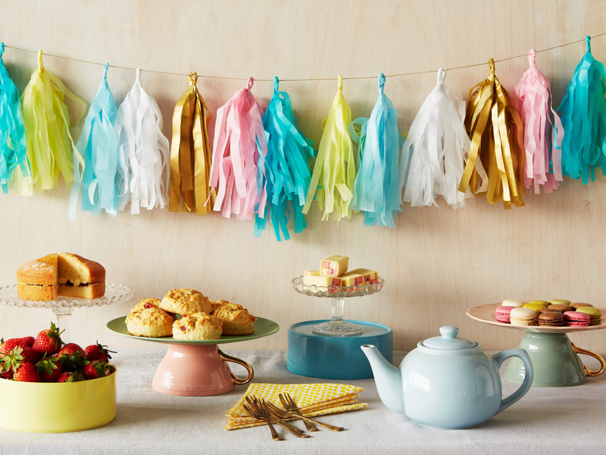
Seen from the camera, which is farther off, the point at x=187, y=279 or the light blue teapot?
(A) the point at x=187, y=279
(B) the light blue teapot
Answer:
A
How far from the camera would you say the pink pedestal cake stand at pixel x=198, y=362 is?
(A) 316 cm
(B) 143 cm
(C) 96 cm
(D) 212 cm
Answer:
B
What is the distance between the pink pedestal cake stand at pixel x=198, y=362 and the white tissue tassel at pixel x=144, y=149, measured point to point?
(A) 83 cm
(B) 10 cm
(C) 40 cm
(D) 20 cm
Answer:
C
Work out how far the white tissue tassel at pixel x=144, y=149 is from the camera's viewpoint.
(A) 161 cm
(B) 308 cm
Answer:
A
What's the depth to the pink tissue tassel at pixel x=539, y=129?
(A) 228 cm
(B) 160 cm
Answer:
B
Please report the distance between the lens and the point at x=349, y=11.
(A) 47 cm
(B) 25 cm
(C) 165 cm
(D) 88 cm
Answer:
C
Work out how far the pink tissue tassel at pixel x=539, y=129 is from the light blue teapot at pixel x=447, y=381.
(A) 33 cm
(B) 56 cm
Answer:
B
